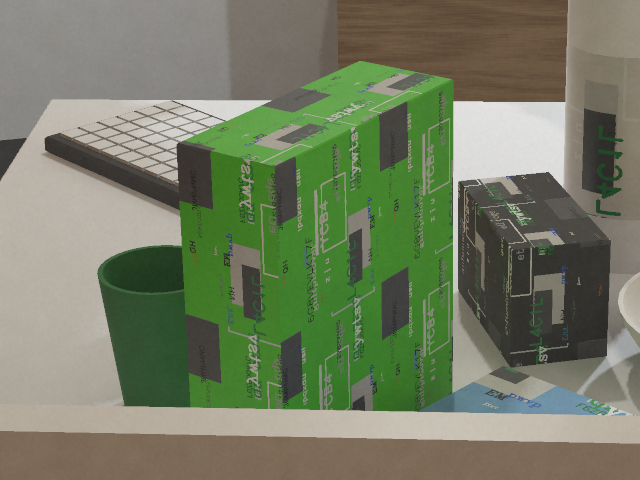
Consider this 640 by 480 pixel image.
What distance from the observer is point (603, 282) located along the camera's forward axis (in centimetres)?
124.5

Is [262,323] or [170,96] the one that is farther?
[170,96]

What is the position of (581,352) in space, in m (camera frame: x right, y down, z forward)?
(0.164, 0.070, 1.261)

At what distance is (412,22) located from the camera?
11.088 feet

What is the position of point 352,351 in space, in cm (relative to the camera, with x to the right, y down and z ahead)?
(1.8, 6.1, 109.7)

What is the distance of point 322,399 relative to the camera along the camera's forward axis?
108.3 centimetres

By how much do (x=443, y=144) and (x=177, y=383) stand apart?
0.698ft

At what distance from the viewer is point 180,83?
3.903 metres

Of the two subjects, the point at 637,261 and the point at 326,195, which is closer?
the point at 326,195

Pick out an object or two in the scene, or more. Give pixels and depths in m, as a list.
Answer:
- cup [148,324]: 1.160 m

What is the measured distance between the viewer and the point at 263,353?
1.049 meters

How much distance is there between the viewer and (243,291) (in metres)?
1.042

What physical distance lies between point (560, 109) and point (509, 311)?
0.488 meters

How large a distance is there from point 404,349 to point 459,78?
2302 mm

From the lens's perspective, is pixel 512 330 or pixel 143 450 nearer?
pixel 143 450

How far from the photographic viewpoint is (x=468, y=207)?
131.3 cm

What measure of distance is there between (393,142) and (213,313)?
0.441 ft

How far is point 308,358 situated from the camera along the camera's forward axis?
41.85 inches
